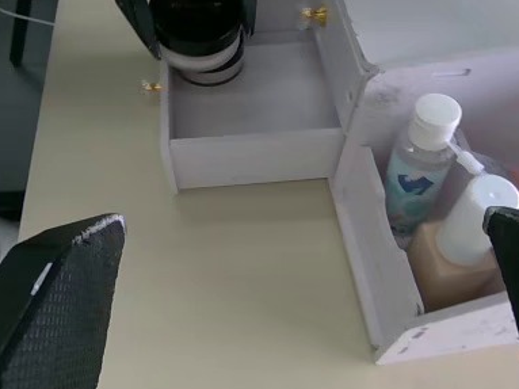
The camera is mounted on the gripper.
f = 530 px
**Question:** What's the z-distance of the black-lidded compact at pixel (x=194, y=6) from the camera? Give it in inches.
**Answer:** approx. 13.2in

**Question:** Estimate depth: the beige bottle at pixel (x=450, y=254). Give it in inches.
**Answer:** approx. 10.1in

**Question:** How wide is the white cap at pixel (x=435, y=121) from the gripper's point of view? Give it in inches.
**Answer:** approx. 0.8in

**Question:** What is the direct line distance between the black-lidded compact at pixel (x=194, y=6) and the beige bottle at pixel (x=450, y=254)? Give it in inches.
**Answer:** approx. 8.4in

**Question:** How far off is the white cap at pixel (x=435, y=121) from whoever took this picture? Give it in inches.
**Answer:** approx. 10.1in

